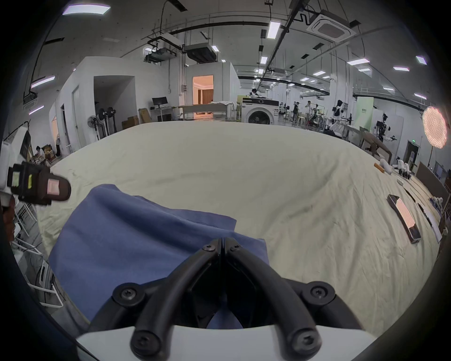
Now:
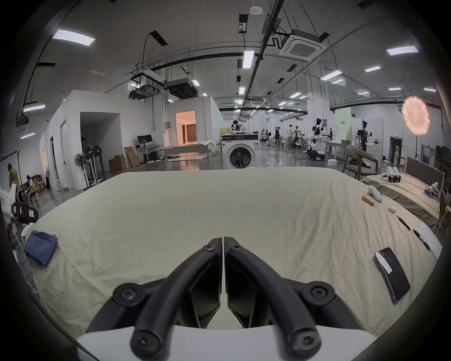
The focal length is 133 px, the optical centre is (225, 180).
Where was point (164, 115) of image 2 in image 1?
[180, 79]
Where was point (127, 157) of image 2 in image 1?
[141, 118]
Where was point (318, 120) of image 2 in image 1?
[340, 101]
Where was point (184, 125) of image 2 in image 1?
[201, 90]
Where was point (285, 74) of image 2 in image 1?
[311, 51]
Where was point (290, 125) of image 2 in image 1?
[310, 102]
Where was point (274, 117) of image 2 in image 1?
[294, 92]
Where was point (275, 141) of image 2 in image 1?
[292, 116]
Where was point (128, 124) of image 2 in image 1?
[143, 87]
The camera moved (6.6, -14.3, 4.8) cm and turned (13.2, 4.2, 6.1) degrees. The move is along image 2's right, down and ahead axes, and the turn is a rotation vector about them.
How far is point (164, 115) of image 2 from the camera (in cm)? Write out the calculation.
In image 1: (180, 79)
Lens distortion: too large to triangulate
Depth ~ 587.2 cm
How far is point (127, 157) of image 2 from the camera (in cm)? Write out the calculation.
In image 1: (141, 118)
Lens distortion: too large to triangulate
Depth ~ 453.0 cm
